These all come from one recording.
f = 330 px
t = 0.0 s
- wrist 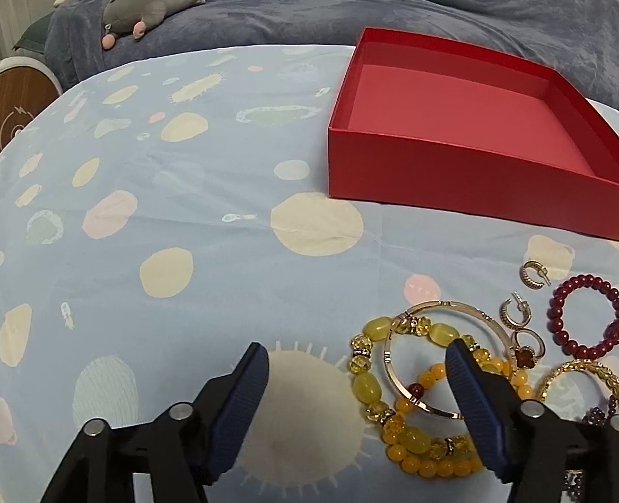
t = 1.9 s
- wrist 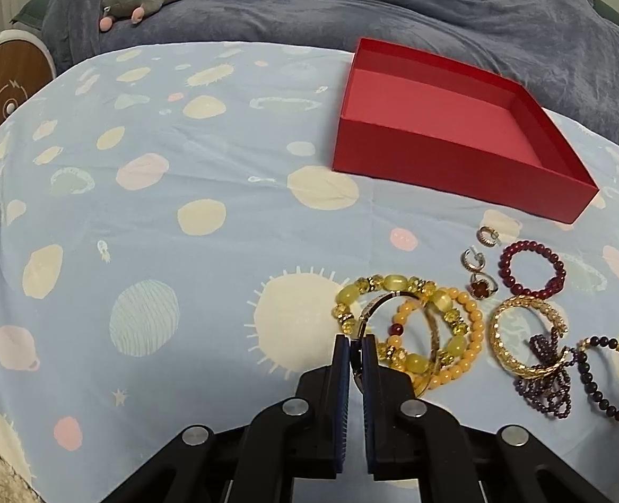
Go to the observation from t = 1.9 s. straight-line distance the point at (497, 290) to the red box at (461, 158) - 10.1cm
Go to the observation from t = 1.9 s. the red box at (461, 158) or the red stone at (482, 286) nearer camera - the red stone
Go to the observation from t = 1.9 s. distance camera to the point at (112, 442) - 12.3cm
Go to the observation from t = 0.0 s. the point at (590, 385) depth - 11.2cm
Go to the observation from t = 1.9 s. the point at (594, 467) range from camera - 11.0cm
